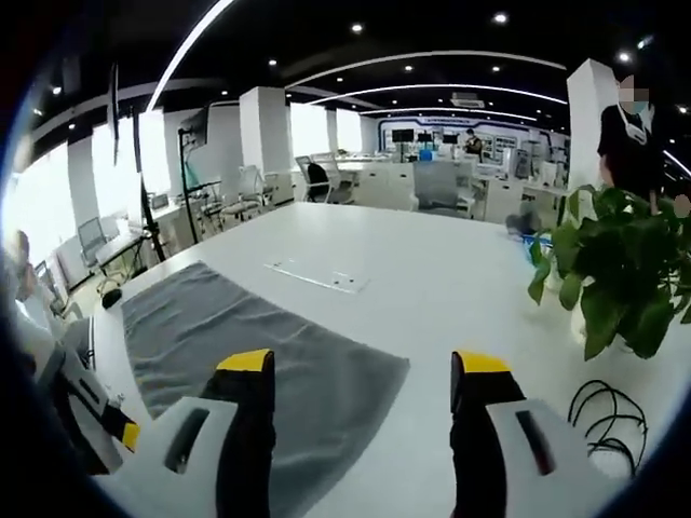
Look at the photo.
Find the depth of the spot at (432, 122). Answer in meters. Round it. About 5.55 metres
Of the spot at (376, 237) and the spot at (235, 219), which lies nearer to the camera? The spot at (376, 237)
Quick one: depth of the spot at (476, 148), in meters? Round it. About 4.38 metres
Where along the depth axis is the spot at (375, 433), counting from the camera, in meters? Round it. About 0.21 metres
